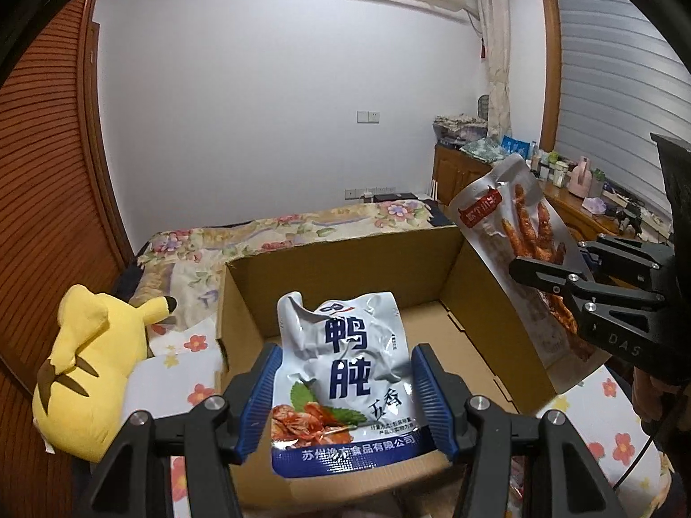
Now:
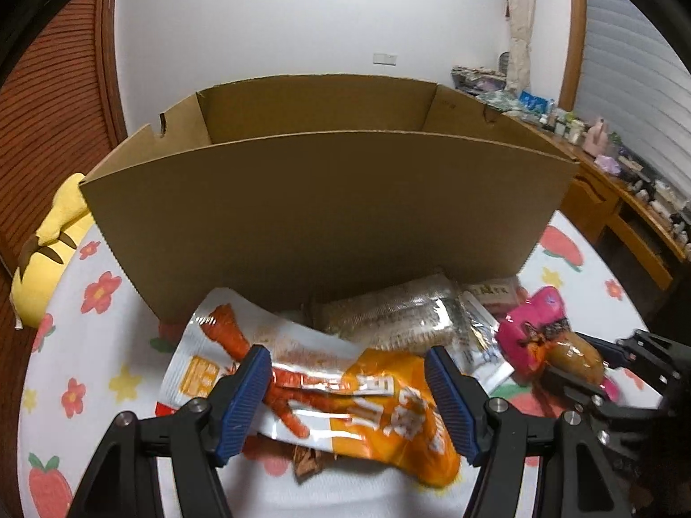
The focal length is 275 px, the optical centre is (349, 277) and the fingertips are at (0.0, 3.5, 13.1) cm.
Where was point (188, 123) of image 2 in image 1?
[232, 312]
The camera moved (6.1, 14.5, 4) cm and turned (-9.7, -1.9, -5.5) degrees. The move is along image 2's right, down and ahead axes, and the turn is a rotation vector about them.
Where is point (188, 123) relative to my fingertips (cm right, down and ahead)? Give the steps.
In image 1: (232, 312)
Lens distortion: too large to triangulate
Depth by eye ~ 20.8 cm
Right of the camera ~ -16.2 cm
Down from the camera ~ -15.4 cm
From the fingertips = (right, down, depth) - fingertips = (-16.2, -15.4, 20.8) - (0.0, 3.5, 13.1) = (-16.2, -18.9, 7.7) cm
If I closed now, would that point be between the fingertips? no
